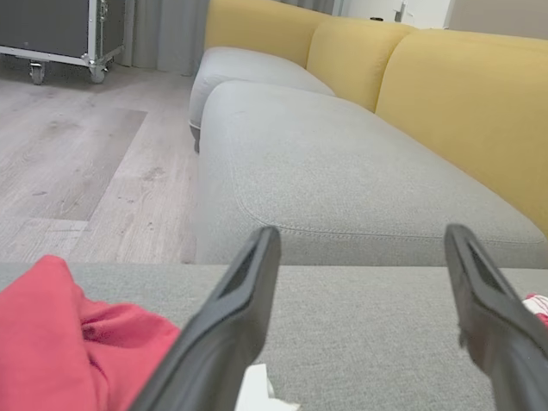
<question>Looking at this photo, is the point at [498, 215] or the point at [20, 169] farther from where the picture was taken?</question>
<answer>The point at [20, 169].</answer>
<question>In this picture, how far from the camera is the point at [81, 364]?</question>
<answer>19.1 centimeters.</answer>
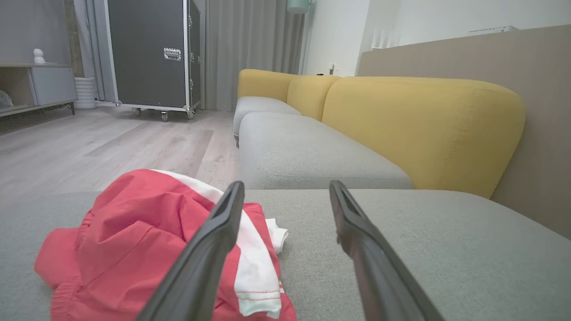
<question>Looking at this photo, is the point at [69, 112] or the garment @ [134, 231] farther from where the picture was taken?</question>
<answer>The point at [69, 112].</answer>
<question>In this picture, how far from the camera is the point at [276, 85]?</question>
<answer>264.3 centimeters.</answer>
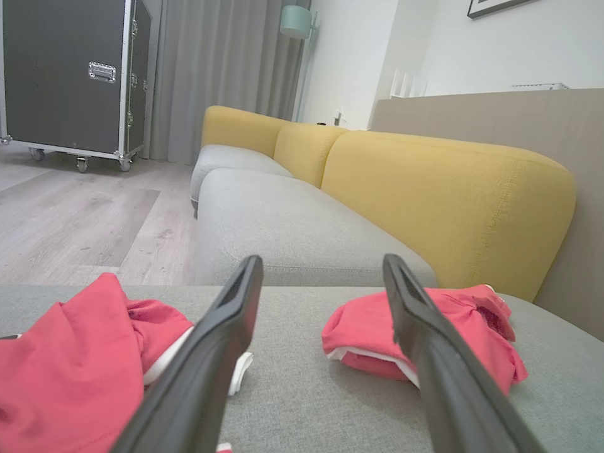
<question>Looking at this photo, is the point at [63, 199] or the point at [440, 357] farther from where the picture was taken?</question>
<answer>The point at [63, 199].</answer>
<question>In this picture, how far from the camera is the black wheeled flight case @ [68, 76]?</question>
<answer>200.8 centimeters.</answer>
